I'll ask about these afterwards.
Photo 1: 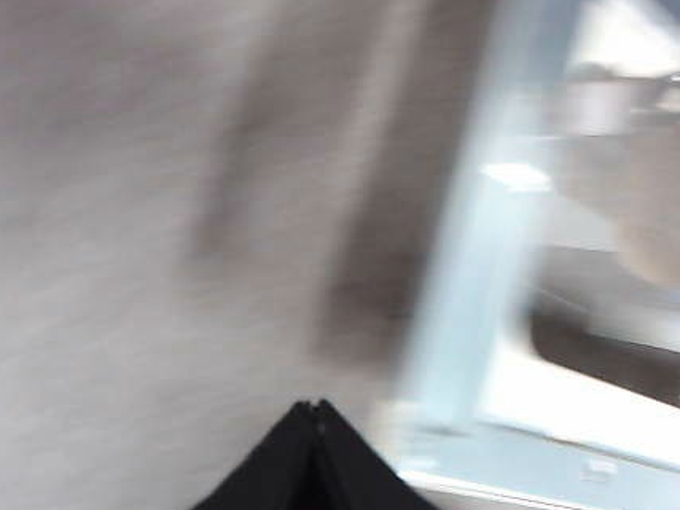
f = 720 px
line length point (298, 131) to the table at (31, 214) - 82 mm
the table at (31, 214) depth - 184 mm
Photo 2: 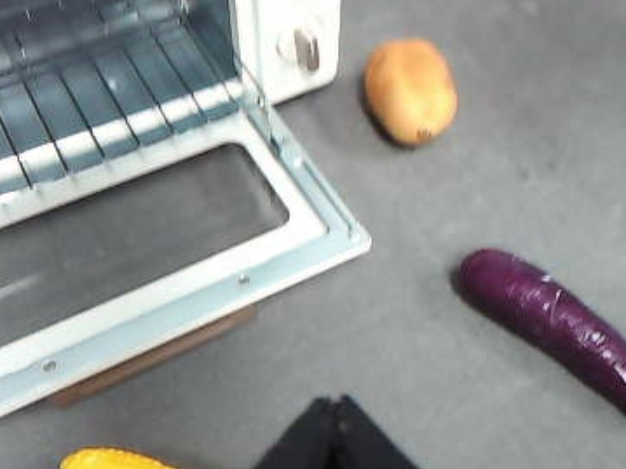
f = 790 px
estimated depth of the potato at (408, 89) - 570 mm
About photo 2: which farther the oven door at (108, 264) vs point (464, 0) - point (464, 0)
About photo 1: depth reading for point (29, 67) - 180 mm
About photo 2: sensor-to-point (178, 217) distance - 574 mm
